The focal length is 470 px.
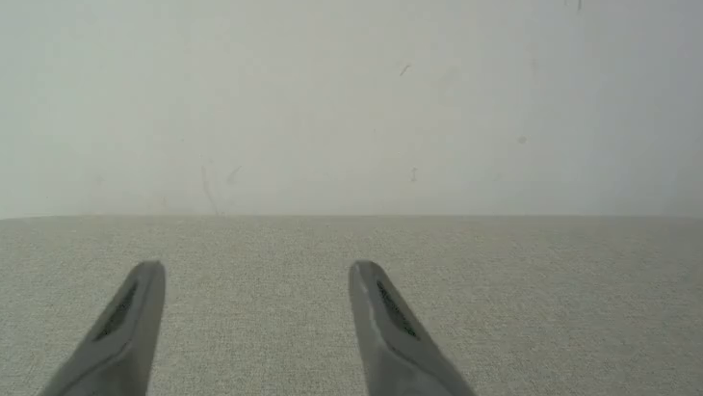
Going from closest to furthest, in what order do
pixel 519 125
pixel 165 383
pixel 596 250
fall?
pixel 165 383
pixel 596 250
pixel 519 125

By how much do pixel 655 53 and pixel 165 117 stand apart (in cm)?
57.4

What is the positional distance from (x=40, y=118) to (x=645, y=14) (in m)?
0.71

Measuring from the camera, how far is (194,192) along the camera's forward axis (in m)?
0.60

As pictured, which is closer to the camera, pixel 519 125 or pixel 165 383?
pixel 165 383

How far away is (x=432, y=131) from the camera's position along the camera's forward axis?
0.61 metres

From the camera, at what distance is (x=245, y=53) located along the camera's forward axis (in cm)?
53.5

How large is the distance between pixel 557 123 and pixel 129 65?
51.4 centimetres

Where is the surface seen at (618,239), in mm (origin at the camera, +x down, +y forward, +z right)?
(37, 459, 233)

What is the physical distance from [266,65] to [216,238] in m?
0.23

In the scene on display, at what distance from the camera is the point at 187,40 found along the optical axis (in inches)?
20.47

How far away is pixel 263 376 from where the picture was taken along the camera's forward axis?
0.26m

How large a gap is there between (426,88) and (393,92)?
0.125 feet

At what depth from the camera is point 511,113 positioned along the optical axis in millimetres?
610

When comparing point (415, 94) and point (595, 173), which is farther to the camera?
point (595, 173)

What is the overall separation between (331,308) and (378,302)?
230mm

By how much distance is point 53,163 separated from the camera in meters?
0.56

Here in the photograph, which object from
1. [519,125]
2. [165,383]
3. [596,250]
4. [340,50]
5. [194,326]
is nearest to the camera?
[165,383]

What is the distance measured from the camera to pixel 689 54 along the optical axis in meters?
0.60

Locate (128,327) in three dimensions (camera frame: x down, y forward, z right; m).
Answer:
(0.023, 0.080, -0.039)

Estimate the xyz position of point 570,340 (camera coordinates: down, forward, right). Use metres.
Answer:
(0.086, 0.307, 0.130)

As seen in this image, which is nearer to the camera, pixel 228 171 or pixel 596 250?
pixel 596 250

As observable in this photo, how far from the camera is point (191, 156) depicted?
58.0 centimetres
